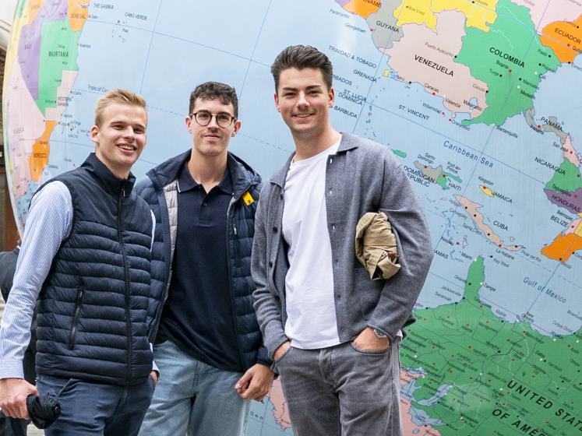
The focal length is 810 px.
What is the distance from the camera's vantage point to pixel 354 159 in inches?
97.0

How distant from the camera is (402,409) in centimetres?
329

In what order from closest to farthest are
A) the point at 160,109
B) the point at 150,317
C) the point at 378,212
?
1. the point at 378,212
2. the point at 150,317
3. the point at 160,109

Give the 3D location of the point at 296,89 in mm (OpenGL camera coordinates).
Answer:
(17, 403, -2547)

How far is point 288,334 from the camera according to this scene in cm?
252

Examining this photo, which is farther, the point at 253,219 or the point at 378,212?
the point at 253,219

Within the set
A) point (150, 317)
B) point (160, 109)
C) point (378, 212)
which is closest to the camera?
point (378, 212)

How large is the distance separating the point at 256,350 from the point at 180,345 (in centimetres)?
28

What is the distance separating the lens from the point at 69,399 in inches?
95.0

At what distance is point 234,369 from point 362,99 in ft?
3.81

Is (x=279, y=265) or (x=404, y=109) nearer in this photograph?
(x=279, y=265)

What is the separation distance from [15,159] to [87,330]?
1.90 meters

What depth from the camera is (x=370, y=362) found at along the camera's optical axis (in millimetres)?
2336

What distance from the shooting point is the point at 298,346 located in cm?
246

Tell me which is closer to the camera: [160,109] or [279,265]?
[279,265]

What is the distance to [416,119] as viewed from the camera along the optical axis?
3.18m

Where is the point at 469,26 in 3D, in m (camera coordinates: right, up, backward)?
(0.70, 0.76, -3.19)

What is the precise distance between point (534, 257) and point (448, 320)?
0.42m

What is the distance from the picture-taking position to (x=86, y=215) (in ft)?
8.23

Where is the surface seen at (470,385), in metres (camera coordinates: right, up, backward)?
(0.71, -0.67, -3.23)

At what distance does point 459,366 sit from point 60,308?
1603mm

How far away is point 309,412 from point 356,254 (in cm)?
52

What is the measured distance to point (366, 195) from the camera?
95.0 inches
